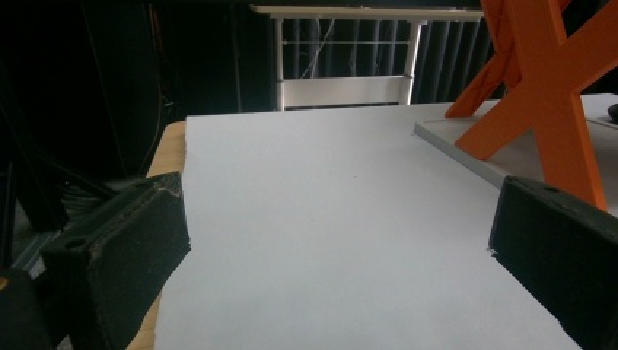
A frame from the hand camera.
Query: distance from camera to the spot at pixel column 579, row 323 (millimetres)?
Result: 68
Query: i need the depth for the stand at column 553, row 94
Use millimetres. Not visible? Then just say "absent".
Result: 214
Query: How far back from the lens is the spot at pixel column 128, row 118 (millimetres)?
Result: 1264
